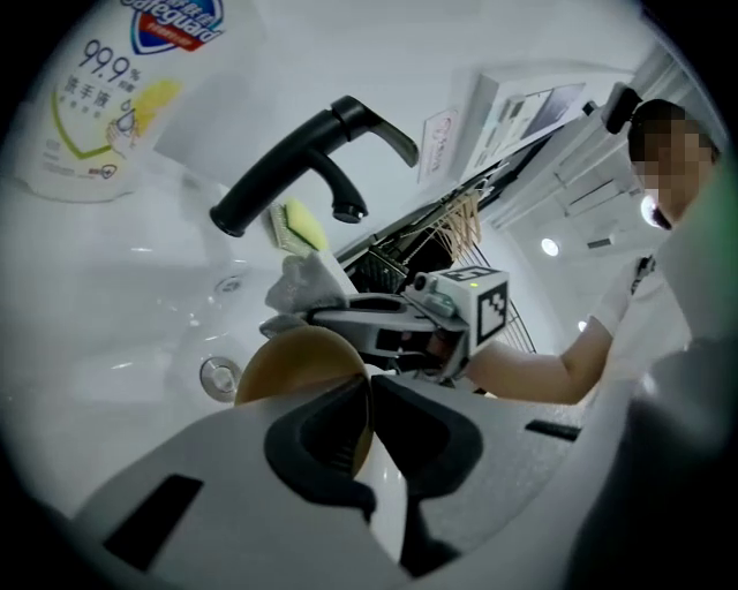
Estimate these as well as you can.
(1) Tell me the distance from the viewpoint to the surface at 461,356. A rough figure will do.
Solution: 14 centimeters
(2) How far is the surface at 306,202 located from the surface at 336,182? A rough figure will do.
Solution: 24 centimeters
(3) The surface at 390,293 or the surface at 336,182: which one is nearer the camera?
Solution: The surface at 336,182
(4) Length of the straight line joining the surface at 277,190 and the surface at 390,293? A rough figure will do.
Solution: 60 centimeters
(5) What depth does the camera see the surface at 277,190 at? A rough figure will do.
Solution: 14 centimeters
